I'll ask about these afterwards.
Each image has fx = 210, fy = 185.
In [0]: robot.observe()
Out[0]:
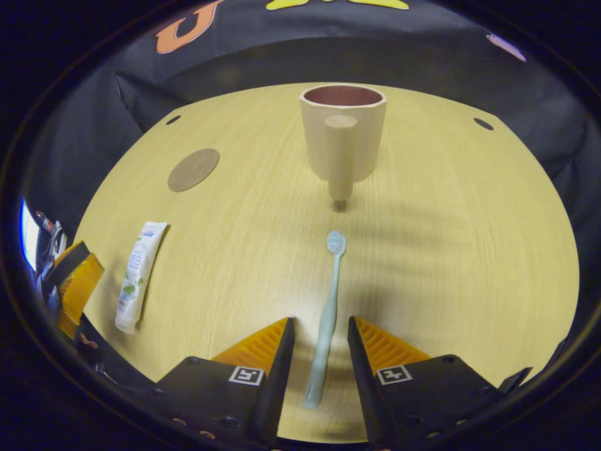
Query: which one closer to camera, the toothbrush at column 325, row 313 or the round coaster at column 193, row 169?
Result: The toothbrush
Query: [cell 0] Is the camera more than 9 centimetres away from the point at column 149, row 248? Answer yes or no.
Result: Yes
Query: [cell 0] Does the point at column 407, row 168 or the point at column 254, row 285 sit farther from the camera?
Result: The point at column 407, row 168
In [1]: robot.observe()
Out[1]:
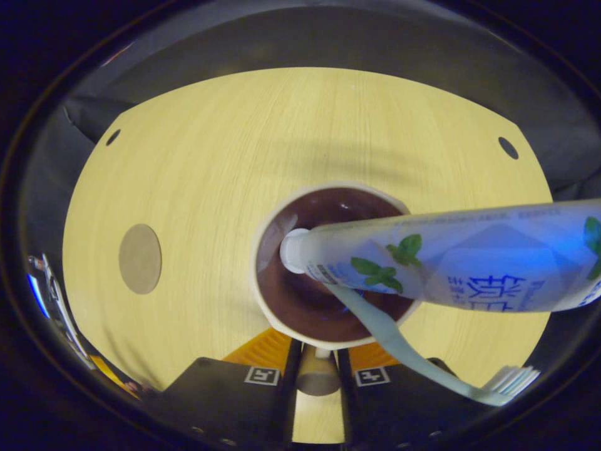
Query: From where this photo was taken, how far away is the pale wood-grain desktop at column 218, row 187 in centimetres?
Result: 18.7 centimetres
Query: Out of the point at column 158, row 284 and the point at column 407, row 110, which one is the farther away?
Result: The point at column 407, row 110
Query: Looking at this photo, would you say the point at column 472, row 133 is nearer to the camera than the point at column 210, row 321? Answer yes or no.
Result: No
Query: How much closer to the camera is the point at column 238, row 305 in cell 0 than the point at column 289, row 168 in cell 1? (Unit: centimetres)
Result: 3.6 centimetres
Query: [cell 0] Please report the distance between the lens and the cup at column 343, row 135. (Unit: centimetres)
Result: 10.6 centimetres
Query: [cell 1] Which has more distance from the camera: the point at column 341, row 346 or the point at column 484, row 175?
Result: The point at column 484, row 175
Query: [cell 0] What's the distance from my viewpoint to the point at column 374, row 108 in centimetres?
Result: 12.1 centimetres
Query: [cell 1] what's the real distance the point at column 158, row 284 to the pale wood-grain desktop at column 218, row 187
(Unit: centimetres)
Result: 13.3 centimetres
